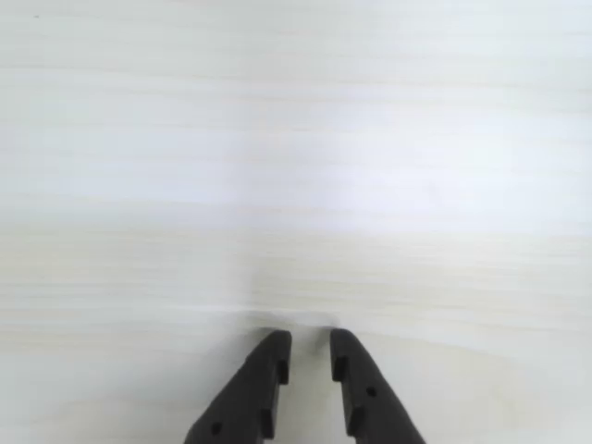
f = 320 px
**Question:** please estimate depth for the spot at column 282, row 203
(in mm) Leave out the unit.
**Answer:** 127

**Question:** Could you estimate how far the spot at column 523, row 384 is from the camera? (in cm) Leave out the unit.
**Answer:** 12.8

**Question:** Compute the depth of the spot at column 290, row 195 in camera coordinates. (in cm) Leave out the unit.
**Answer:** 12.7

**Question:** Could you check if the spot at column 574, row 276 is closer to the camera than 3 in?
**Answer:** No.

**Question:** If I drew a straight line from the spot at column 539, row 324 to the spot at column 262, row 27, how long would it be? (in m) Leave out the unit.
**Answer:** 0.159

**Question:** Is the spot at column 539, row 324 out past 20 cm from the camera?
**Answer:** No.

